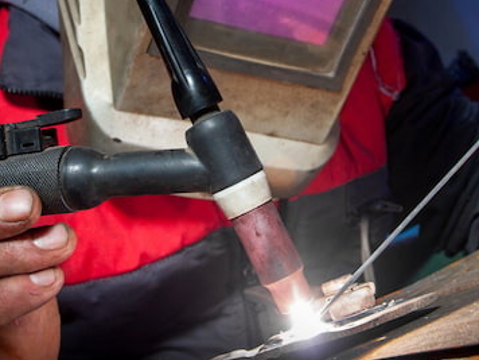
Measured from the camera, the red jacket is 519mm away.
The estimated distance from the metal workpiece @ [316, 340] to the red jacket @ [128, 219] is 310mm.
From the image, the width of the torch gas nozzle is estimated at 21mm.
